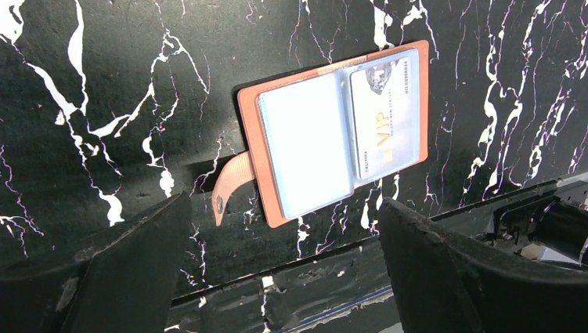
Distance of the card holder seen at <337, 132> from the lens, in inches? 9.7 in.
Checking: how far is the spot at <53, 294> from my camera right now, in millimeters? 63 mm.
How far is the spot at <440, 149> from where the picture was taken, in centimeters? 32.0 cm.
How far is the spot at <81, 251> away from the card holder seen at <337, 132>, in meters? 0.189 m.
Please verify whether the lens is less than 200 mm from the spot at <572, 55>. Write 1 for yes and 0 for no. 0
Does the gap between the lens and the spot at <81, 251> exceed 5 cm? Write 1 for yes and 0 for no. 1
